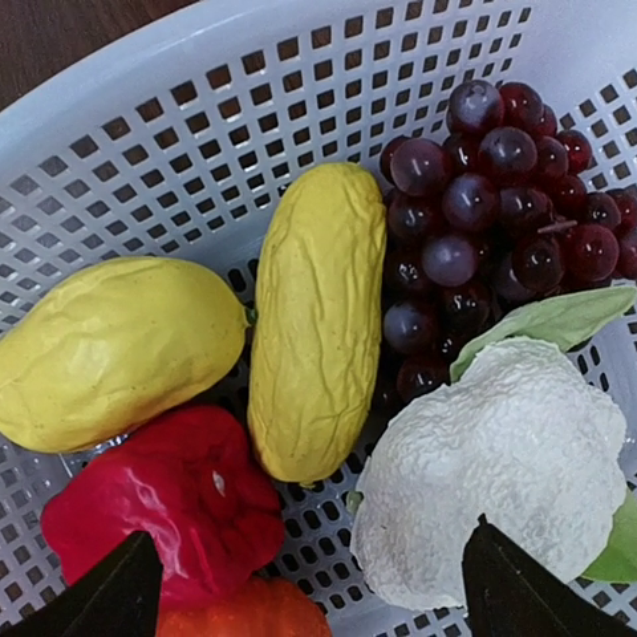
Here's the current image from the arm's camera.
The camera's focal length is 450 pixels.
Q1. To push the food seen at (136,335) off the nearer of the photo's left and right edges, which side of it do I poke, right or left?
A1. right

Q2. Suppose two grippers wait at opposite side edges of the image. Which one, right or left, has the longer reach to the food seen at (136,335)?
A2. right

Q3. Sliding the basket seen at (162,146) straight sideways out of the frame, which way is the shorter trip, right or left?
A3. left

